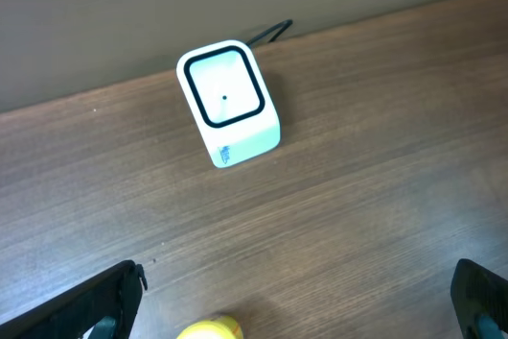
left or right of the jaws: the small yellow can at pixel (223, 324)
Left, that's it.
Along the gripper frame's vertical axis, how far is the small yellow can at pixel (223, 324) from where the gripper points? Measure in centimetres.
Go 17.8 centimetres down.
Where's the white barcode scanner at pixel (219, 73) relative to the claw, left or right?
Hmm, left.
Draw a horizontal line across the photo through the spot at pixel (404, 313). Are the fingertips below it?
No.
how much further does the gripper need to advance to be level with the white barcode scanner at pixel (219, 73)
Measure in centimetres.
29.1 centimetres from the fingertips.
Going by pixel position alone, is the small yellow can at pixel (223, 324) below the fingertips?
Yes.
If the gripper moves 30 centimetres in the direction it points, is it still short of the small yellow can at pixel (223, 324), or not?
No.
